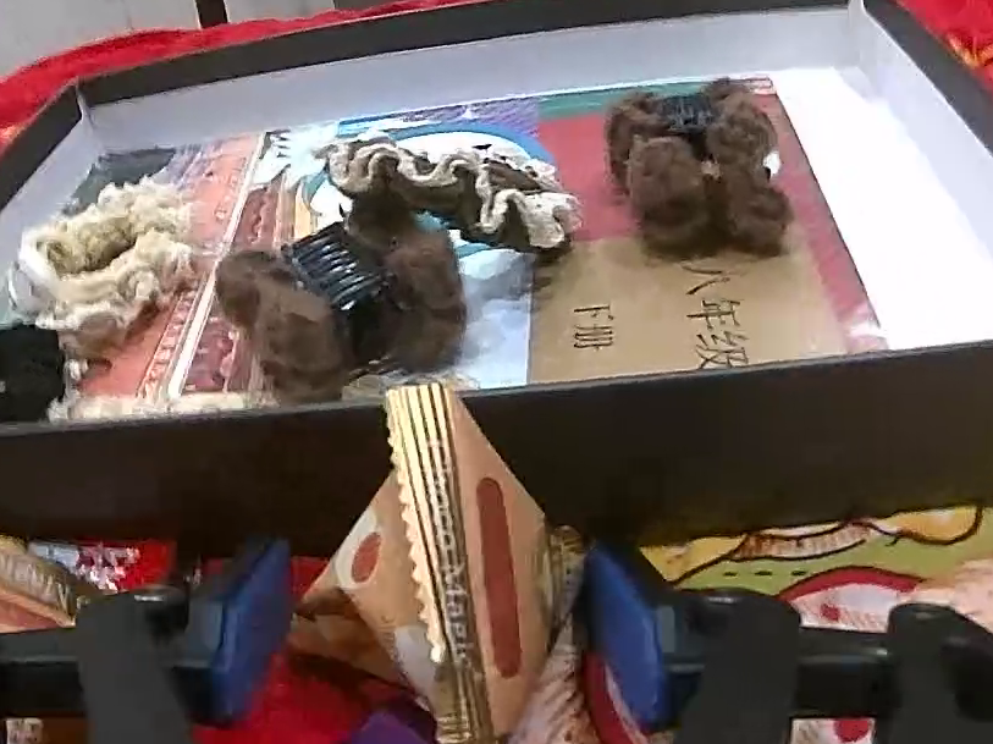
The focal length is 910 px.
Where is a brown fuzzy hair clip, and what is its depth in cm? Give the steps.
Position in the image: (688, 155)
Endpoints: (616, 185), (765, 163)
Size in the image = √((765 - 616)² + (185 - 163)²) = 151 px
Actual size ≈ 4.0 cm
Distance = focal length · actual size / size in the image = 910 · 4.0 / 151 = 24.1 cm
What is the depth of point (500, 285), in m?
0.241
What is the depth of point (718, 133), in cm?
22.2
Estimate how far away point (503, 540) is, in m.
0.131
